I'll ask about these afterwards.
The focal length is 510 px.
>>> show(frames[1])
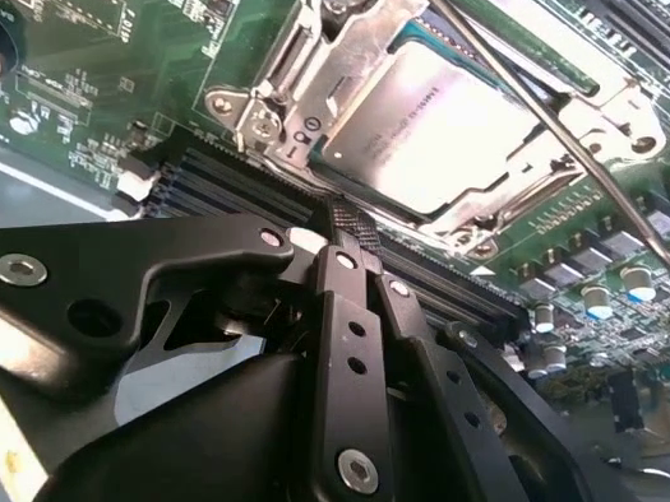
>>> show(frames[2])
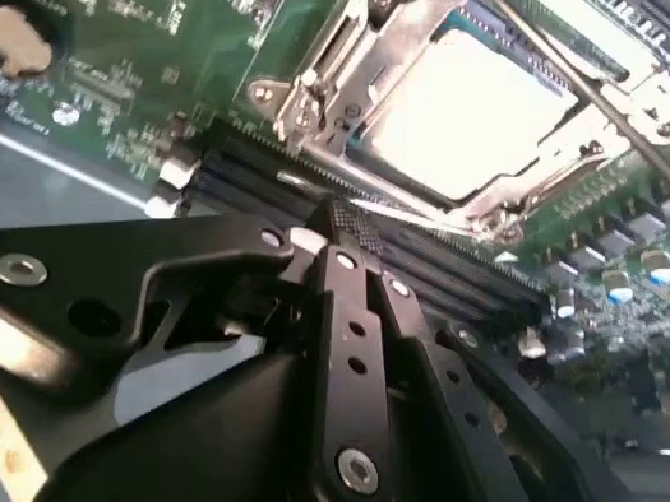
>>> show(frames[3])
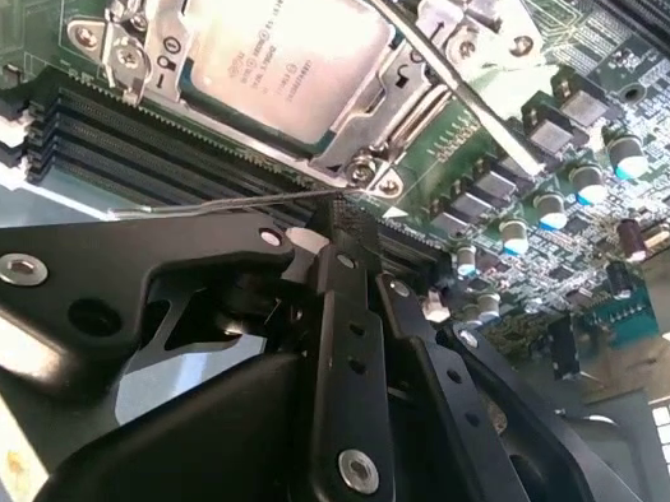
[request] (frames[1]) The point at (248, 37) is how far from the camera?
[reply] 120 millimetres
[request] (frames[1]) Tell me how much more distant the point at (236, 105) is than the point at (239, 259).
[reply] 35 millimetres
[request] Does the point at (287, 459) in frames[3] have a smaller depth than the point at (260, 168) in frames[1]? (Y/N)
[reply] Y
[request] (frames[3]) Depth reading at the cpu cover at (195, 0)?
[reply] 111 millimetres
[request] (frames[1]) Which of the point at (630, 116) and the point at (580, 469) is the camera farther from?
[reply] The point at (630, 116)
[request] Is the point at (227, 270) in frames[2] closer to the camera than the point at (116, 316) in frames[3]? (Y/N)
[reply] N
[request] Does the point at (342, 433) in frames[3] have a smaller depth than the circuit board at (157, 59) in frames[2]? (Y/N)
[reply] Y
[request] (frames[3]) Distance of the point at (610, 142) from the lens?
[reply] 136 millimetres
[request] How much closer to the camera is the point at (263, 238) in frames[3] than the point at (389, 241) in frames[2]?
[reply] 72 millimetres
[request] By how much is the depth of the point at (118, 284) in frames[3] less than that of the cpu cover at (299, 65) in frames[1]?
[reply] 42 millimetres
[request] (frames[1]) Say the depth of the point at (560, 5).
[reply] 103 millimetres
